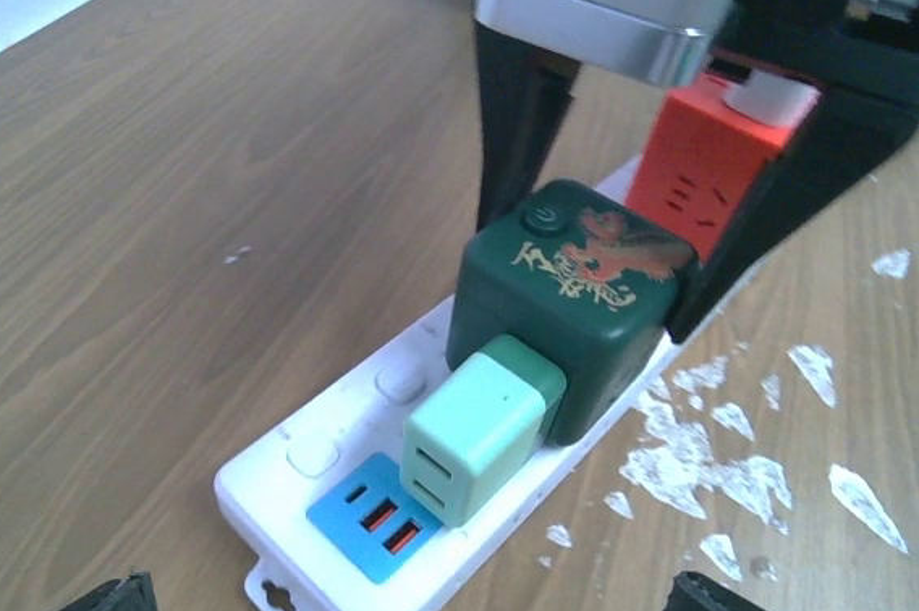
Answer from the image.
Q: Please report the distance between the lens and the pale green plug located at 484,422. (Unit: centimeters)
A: 16.7 cm
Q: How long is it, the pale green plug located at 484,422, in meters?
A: 0.054 m
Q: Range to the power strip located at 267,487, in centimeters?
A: 19.6 cm
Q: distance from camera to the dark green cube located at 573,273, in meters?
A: 0.179 m
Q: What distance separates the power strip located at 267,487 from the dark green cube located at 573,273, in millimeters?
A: 111 mm
